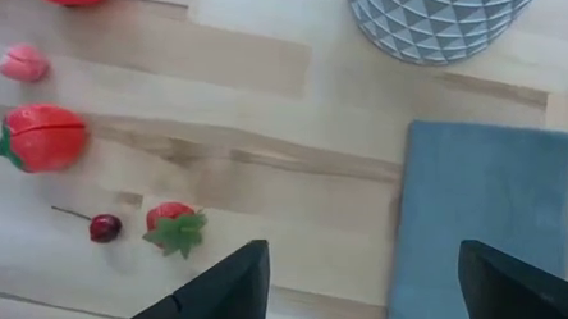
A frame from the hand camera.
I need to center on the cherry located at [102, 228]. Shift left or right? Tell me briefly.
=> My answer: left.
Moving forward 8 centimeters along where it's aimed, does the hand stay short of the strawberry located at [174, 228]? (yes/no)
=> Yes
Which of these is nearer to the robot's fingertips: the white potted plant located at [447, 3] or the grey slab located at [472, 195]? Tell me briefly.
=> It's the white potted plant.
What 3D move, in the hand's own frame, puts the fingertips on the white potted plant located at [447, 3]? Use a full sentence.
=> Shift 4.9 centimeters to the right, 6.9 centimeters up and 14.7 centimeters forward.
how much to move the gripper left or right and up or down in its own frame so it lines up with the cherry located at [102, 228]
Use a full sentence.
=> It's 16.5 centimeters to the left and 6.7 centimeters down in the gripper's frame.
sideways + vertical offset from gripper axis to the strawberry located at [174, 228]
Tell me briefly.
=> You'd move 11.3 centimeters to the left and 6.3 centimeters down.
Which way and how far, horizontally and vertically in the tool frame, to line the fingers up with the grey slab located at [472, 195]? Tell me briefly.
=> Shift 8.4 centimeters to the right and 5.1 centimeters down.
